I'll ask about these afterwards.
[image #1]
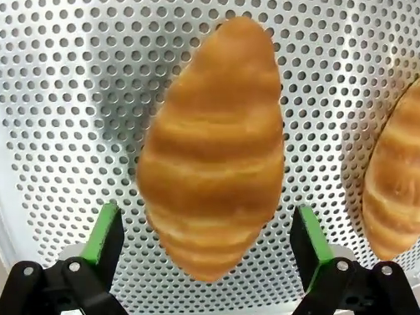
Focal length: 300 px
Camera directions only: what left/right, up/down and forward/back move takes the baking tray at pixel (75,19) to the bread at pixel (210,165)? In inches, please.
right: 2.5 inches, then down: 2.6 inches, then back: 0.4 inches
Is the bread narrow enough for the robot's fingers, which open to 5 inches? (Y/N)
Y
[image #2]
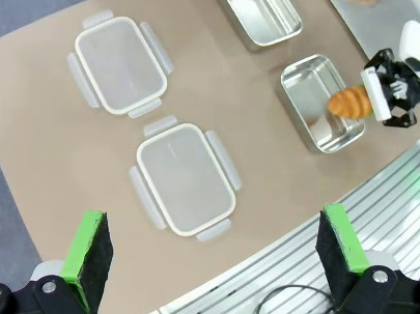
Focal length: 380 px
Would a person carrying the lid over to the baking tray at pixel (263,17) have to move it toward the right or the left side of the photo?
right
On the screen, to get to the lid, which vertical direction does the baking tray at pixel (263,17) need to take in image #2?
down
